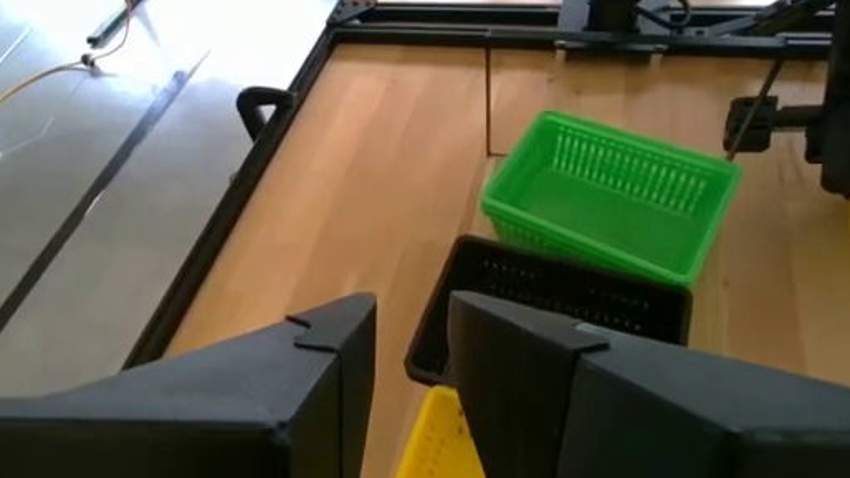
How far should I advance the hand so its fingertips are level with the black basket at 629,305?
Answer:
Close to 22.9 cm.
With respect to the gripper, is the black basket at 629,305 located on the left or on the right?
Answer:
From what I can see, right.
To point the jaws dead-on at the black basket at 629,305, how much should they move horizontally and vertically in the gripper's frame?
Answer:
Move 17.1 cm right and 11.9 cm down.
